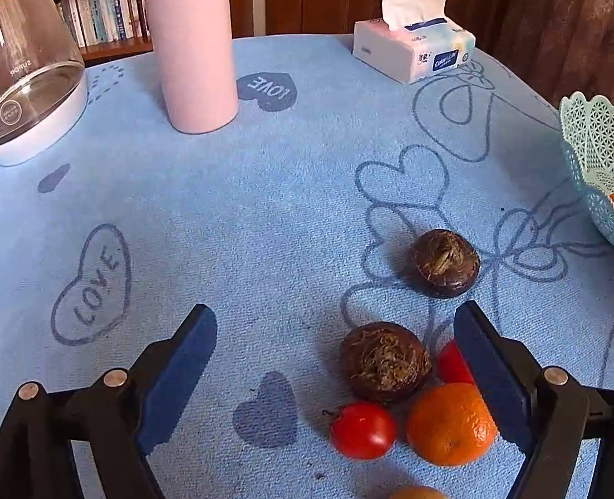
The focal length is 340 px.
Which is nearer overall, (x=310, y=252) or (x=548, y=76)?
(x=310, y=252)

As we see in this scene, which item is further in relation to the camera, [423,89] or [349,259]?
[423,89]

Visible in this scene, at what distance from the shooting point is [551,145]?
267 mm

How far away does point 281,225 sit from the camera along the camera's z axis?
0.690 feet

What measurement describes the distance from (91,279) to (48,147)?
0.602ft

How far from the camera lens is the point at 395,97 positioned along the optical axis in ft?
0.982

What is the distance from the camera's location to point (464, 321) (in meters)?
0.101

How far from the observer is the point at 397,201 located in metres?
0.222

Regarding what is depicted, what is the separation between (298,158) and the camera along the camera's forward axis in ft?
0.803

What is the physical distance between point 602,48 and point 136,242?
0.978 metres

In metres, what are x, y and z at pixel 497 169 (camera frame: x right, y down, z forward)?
(0.156, -0.063, 0.243)

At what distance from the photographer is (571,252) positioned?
0.647ft

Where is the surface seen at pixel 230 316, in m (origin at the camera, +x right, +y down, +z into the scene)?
(-0.041, 0.035, 0.176)

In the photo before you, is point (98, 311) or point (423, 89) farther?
point (423, 89)

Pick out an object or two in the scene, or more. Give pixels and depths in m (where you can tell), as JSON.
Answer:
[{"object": "tissue pack", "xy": [413, 52], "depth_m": 0.288}, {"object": "glass kettle", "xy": [12, 68]}, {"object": "pink flask", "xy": [190, 30], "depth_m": 0.195}, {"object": "red tomato", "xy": [362, 431], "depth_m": 0.124}, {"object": "blue tablecloth", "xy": [227, 208], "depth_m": 0.217}]

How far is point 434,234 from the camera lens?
18.2cm

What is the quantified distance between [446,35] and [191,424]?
1.371 feet

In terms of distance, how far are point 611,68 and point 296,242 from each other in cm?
90.9
